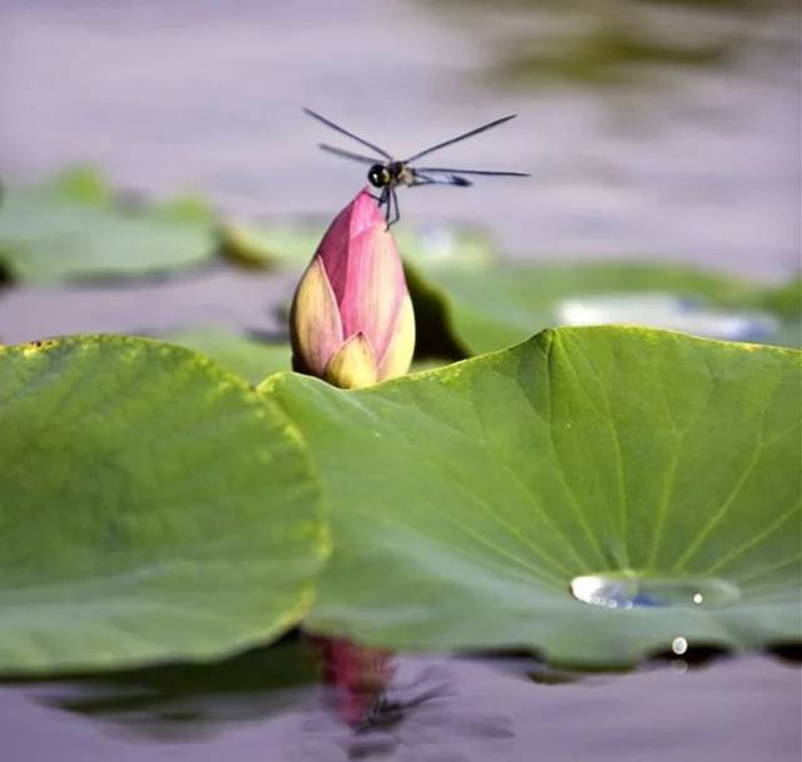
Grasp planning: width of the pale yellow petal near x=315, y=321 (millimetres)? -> Approx. 17 mm.
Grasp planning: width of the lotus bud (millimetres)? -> Approx. 39 mm.
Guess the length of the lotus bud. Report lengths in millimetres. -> Approx. 67 mm.
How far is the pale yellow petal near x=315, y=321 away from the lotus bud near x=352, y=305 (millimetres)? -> Approx. 14 mm.
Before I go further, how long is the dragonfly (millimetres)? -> Approx. 76 mm.
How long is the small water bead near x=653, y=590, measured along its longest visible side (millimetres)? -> Approx. 53 mm.
